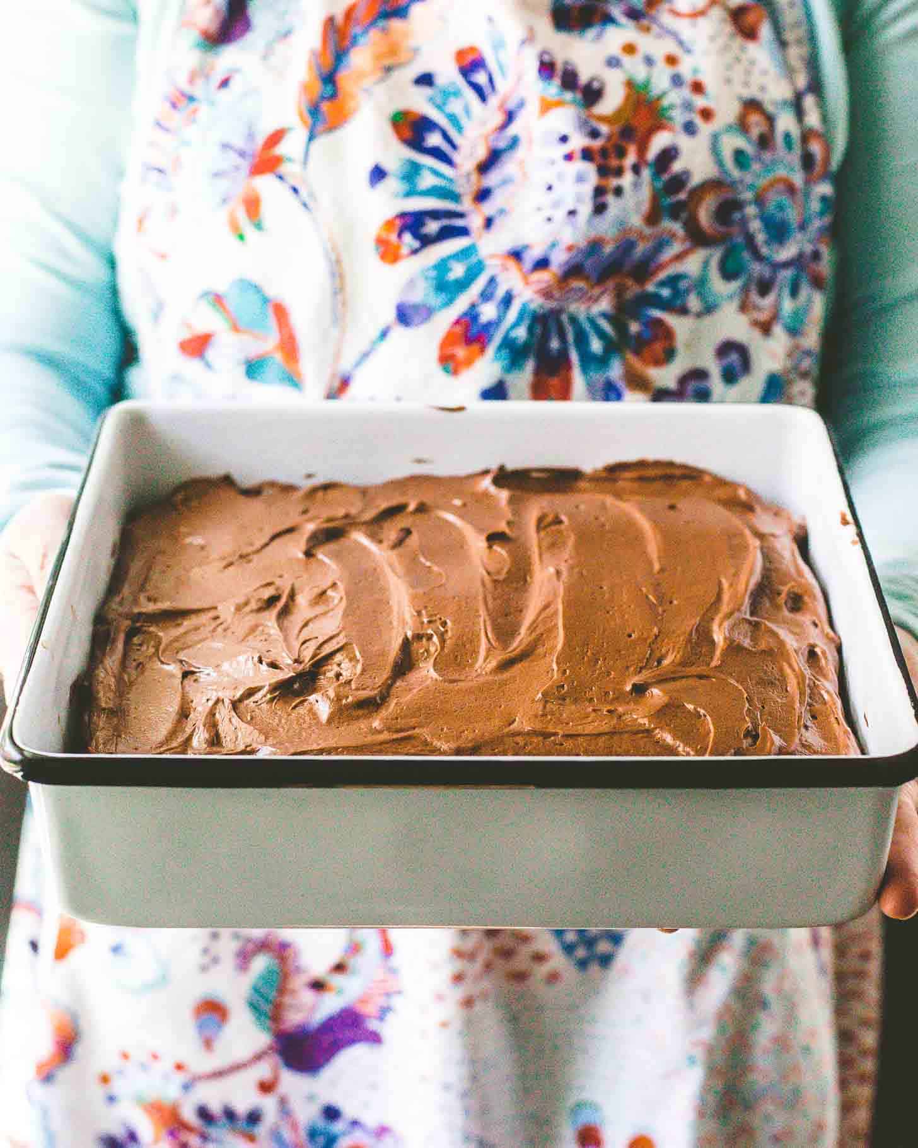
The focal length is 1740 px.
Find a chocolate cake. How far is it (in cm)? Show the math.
Position in the image: (471, 622)
Edges: (98, 622), (826, 617)
Span in pixels = √((826 - 98)² + (622 - 617)²) = 728 px
Actual span ≈ 21.5 cm
Distance from the camera = focal length · actual span / span in pixels = 1740 · 21.5 / 728 = 51.4 cm
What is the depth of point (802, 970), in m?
0.595
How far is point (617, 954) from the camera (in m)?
0.579
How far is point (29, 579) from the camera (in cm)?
56.4
